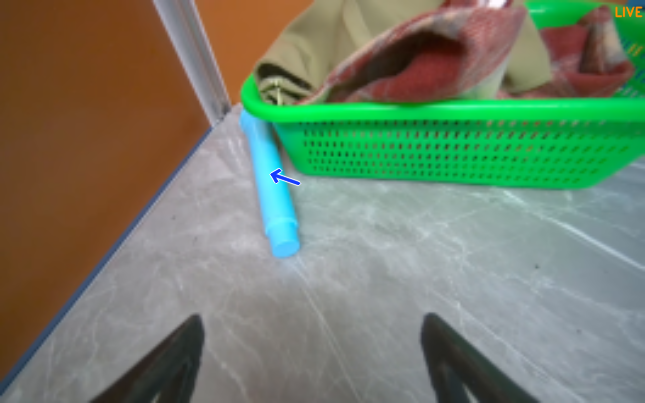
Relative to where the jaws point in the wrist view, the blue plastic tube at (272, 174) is 4 millimetres up.
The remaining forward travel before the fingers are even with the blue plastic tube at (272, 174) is 155 millimetres.
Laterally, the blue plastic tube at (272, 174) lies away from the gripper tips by 40 millimetres to the left.
